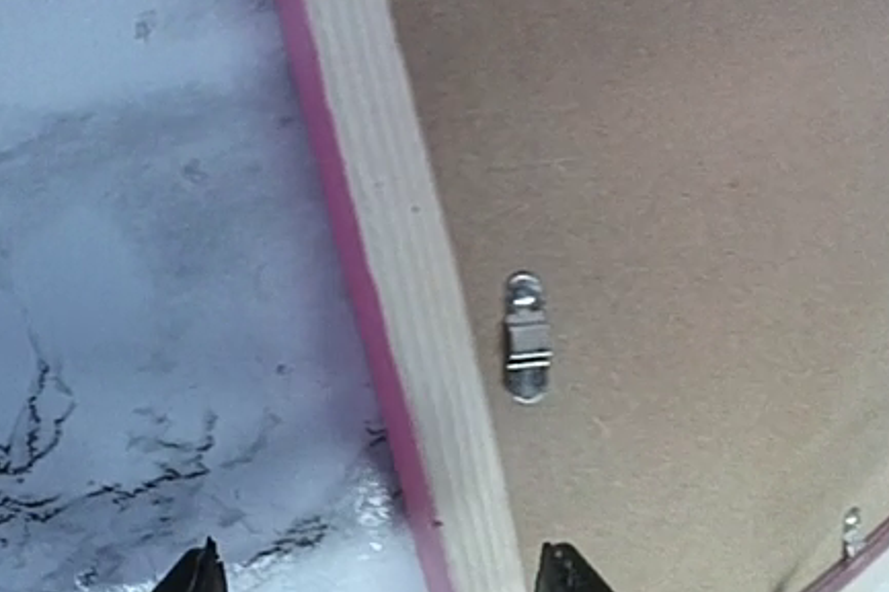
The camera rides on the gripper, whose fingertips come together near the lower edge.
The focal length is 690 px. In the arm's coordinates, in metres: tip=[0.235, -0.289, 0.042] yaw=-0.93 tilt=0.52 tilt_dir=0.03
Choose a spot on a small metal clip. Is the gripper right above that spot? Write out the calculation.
Small metal clip: at (528, 342)
Spot straight below the gripper: (325, 496)
Gap right in the image: about 0.037 m
Gap up in the image: about 0.029 m
Image right, in the arm's axes = (cos(yaw), sin(yaw)) = (cos(-0.93), sin(-0.93)) = (0.598, -0.802)
Image up, in the arm's axes = (-sin(yaw), cos(yaw)) = (0.802, 0.598)
Move = gap right * image right + gap up * image up = 0.037 * (0.598, -0.802) + 0.029 * (0.802, 0.598) = (0.045, -0.012) m
New position = tip + move = (0.235, -0.289) + (0.045, -0.012) = (0.280, -0.301) m
Length of the move = sqrt(0.045^2 + (-0.012)^2) = 0.047 m
Lined up (within 0.02 m)? 0.047 >= 0.02, so no
